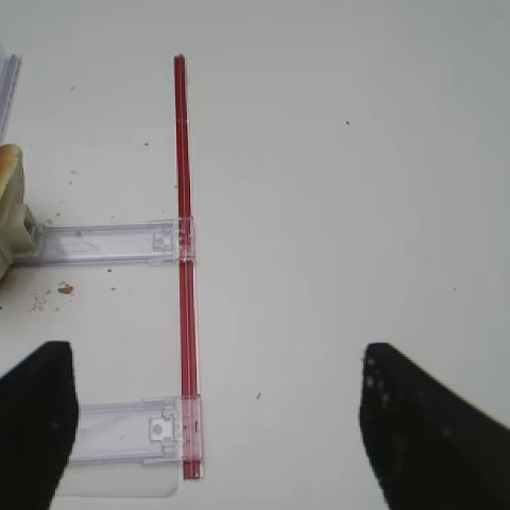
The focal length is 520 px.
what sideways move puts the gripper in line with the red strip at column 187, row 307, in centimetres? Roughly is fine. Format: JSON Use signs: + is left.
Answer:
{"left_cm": 2}
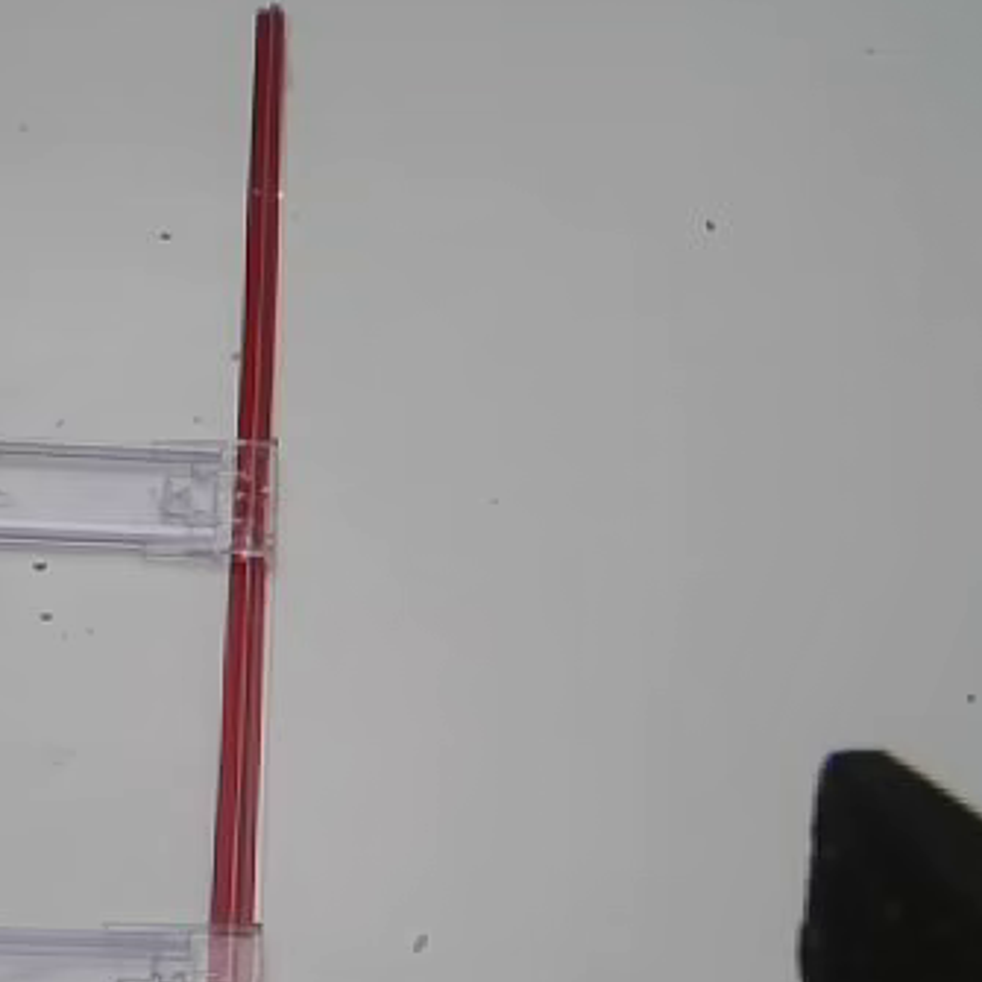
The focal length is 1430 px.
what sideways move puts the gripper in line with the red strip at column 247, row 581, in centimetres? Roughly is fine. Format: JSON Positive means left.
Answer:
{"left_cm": 2}
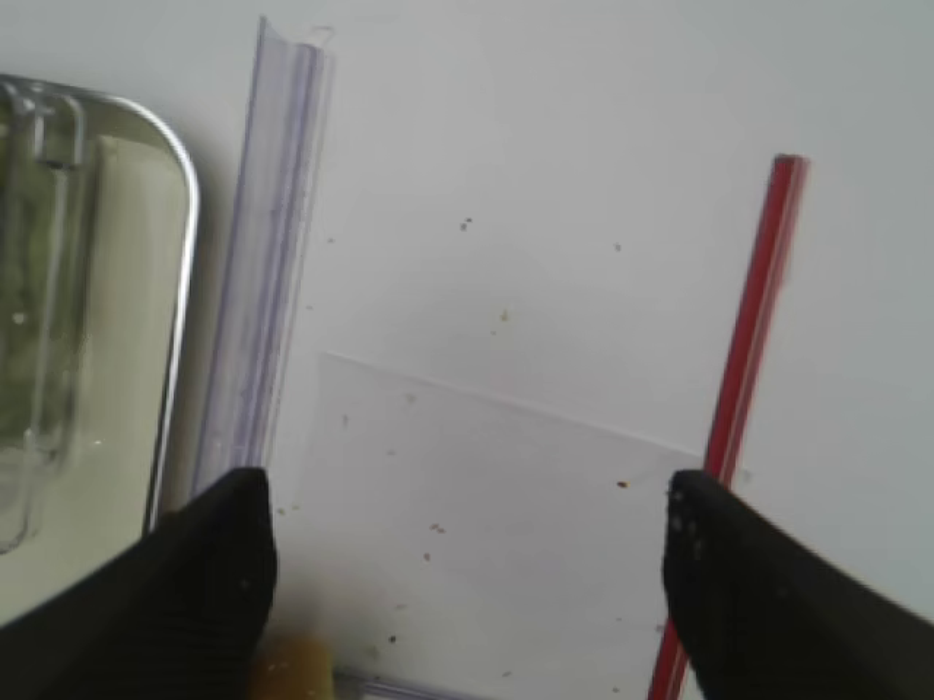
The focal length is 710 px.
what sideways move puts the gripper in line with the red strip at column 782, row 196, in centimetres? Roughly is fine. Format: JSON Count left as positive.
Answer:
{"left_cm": -11}
